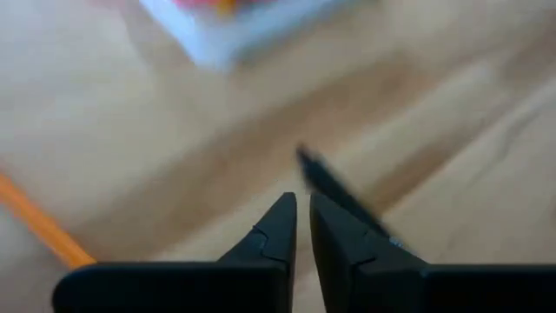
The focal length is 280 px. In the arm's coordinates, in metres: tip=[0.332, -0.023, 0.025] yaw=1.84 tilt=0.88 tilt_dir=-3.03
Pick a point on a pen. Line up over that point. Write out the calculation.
Pen: pixel (334, 191)
Spot straight below the gripper: (289, 230)
Error right in the picture ~ 0.023 m
Error up in the picture ~ 0.019 m
Picture right, in the arm's axes = (cos(yaw), sin(yaw)) = (cos(1.84), sin(1.84)) = (-0.266, 0.964)
Picture up, in the arm's axes = (-sin(yaw), cos(yaw)) = (-0.964, -0.266)
Move = error right * picture right + error up * picture up = 0.023 * (-0.266, 0.964) + 0.019 * (-0.964, -0.266) = (-0.024, 0.017) m
Target = tip + move = (0.332, -0.023) + (-0.024, 0.017) = (0.308, -0.006) m
Length of the move = sqrt((-0.024)**2 + 0.017**2) = 0.029 m
Lined up before moving (within 0.02 m)? 0.029 >= 0.02, so no
